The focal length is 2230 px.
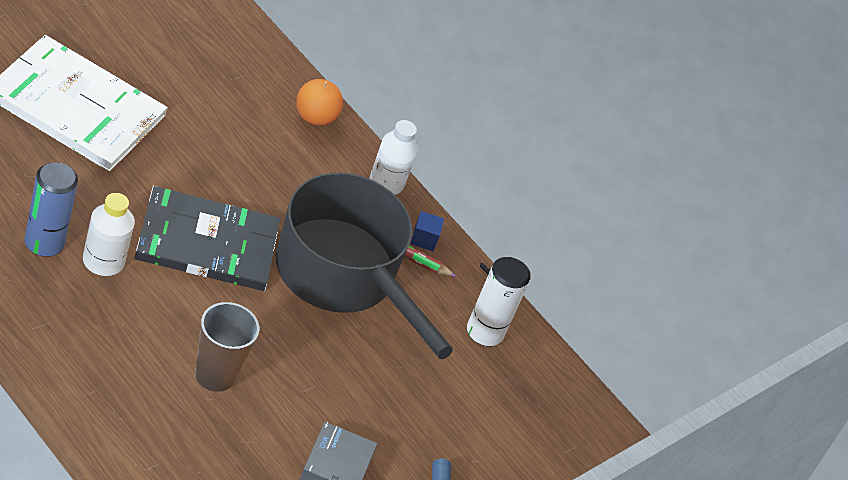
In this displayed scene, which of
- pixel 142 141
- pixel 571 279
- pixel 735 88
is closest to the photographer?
pixel 142 141

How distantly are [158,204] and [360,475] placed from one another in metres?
0.495

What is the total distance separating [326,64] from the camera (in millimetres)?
4570

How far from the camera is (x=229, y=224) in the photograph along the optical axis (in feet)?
9.918

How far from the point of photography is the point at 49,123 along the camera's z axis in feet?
10.036

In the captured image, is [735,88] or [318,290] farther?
[735,88]

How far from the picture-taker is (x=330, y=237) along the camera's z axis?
3.071m

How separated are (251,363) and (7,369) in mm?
315

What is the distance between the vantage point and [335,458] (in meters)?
2.799

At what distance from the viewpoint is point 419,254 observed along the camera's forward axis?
3074mm

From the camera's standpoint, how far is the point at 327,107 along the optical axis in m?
3.170

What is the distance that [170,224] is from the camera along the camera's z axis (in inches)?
117.96

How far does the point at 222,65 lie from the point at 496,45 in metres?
1.571

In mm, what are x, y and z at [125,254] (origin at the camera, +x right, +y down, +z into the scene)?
(-391, 19, 2922)

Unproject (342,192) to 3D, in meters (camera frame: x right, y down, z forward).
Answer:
(-0.112, -0.065, 3.054)

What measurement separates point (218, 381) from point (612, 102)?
2048 mm
